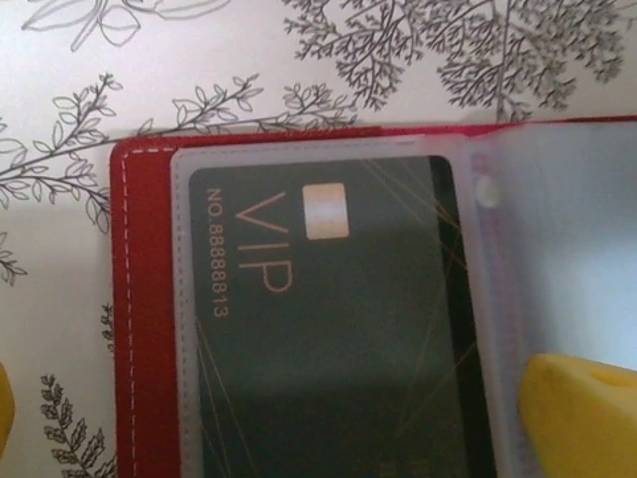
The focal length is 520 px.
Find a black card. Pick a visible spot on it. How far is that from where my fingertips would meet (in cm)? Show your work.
Where the fingertips would meet: pixel (266, 381), depth ~ 9.4 cm
Black card: pixel (341, 387), depth ~ 9.6 cm
Ahead = object depth - fingertip depth = 9.6 - 9.4 = 0.2 cm
Right of the fingertips ~ 1.4 cm
Down from the fingertips ~ 0.2 cm
Total distance = sqrt(ahead**2 + right**2 + down**2) = sqrt(0.2**2 + 1.4**2 + 0.2**2) = 1.4 cm
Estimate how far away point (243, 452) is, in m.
0.094
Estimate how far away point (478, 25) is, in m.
0.123
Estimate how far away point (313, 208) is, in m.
0.102
